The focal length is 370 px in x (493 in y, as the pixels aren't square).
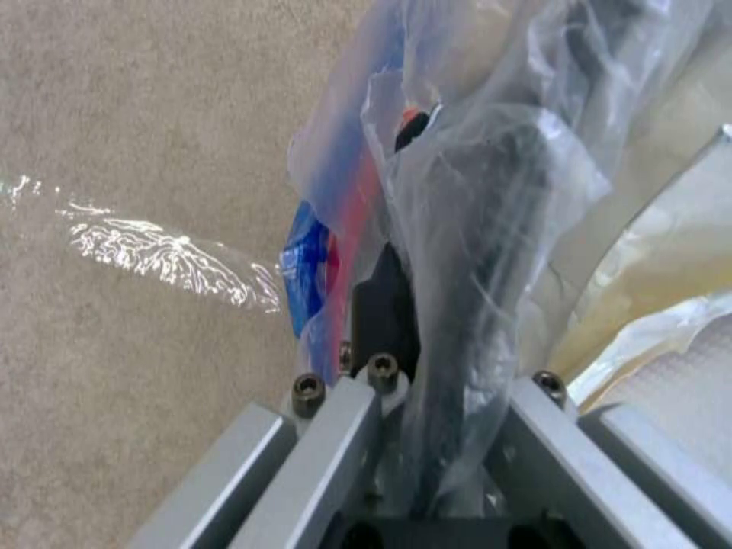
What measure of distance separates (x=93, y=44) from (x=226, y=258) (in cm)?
21.6

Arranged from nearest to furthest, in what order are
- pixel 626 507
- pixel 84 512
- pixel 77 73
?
pixel 626 507
pixel 84 512
pixel 77 73

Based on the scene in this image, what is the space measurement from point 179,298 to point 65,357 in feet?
0.349

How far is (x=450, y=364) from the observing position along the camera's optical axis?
0.274 feet

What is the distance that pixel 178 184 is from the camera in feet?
1.271

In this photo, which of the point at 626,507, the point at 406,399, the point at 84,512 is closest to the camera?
the point at 626,507

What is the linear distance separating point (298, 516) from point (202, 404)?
34.8cm

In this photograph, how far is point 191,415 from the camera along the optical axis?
0.366 meters

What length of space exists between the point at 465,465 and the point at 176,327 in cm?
35.7

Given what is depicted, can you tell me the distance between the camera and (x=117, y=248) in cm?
36.7

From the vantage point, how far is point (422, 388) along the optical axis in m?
0.088

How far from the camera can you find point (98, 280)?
36.0 centimetres

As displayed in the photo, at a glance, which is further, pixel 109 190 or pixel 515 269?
pixel 109 190

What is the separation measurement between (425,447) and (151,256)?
0.371 m

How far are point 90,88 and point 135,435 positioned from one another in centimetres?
26.7

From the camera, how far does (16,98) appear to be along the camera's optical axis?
360mm

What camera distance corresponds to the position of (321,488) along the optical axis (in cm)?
6.7

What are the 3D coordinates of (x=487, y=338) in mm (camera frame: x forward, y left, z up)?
(81, -27, -11)

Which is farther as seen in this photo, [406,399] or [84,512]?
[84,512]

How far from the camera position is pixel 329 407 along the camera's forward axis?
3.30 inches

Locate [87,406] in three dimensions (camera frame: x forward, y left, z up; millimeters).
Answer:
(346, 261, -93)

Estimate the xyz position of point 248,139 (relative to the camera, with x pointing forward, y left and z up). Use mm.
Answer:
(411, 129, 112)

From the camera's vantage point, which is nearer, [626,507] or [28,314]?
[626,507]
